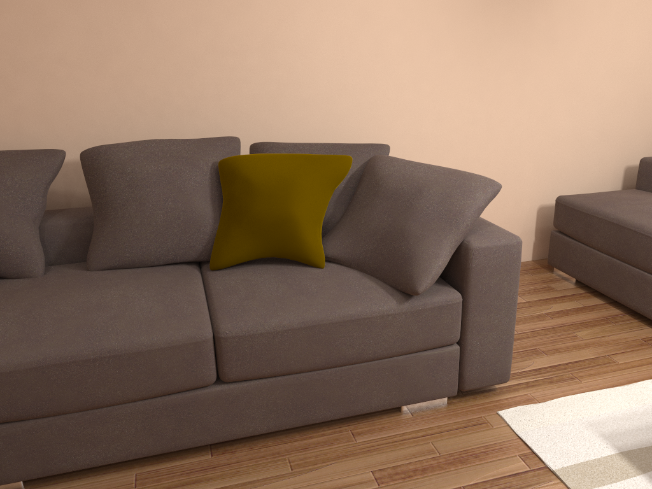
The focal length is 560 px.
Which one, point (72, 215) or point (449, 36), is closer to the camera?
point (72, 215)

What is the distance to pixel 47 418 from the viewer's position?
79.0 inches

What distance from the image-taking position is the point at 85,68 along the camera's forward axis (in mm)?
2987

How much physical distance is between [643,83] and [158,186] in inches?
134

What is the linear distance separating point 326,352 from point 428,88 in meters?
2.03

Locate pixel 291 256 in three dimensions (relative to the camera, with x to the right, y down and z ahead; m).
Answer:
(-0.15, 0.06, 2.55)

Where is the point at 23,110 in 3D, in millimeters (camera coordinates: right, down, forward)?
(-1589, -705, 2970)

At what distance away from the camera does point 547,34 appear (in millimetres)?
3646

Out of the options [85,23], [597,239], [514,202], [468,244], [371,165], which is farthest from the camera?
[514,202]

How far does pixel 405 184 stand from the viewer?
2491 millimetres

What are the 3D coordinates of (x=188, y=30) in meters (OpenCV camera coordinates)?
(-0.75, -1.16, 3.07)

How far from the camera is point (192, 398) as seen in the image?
2133mm

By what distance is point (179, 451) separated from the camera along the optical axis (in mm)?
2266

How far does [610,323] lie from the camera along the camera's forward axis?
3.20 meters

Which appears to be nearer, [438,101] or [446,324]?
[446,324]

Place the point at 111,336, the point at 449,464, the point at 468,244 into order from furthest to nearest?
the point at 468,244 → the point at 449,464 → the point at 111,336

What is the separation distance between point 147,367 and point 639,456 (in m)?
1.88

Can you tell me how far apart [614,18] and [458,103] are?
3.99 feet

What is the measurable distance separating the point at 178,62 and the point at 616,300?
2.88 m

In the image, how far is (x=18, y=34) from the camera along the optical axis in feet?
9.38

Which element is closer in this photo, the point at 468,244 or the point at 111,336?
the point at 111,336

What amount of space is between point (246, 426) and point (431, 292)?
3.02 ft

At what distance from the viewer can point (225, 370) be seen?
214 centimetres
